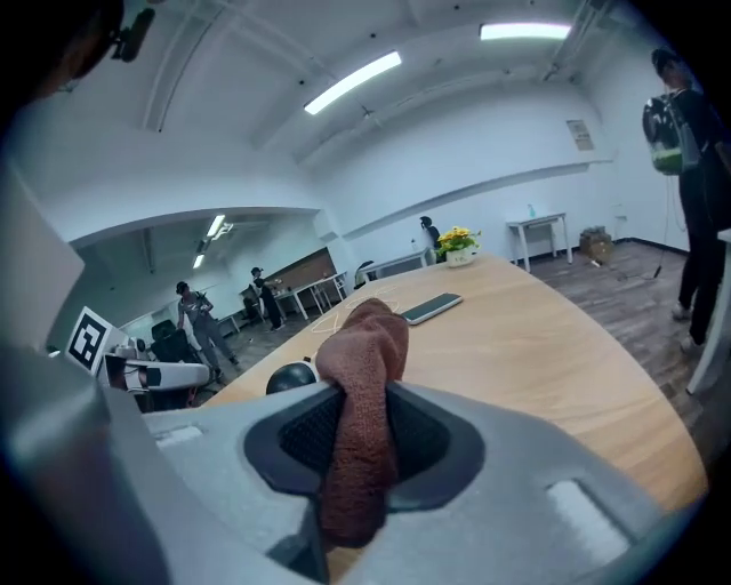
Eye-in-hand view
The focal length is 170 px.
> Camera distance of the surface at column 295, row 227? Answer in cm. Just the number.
388.1
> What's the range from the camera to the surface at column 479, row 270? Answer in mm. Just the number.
577
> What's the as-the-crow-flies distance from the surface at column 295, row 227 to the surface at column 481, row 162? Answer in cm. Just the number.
401.8
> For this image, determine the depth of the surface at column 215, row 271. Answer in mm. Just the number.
4651
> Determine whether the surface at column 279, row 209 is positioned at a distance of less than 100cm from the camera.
no
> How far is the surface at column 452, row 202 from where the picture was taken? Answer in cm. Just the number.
247.0
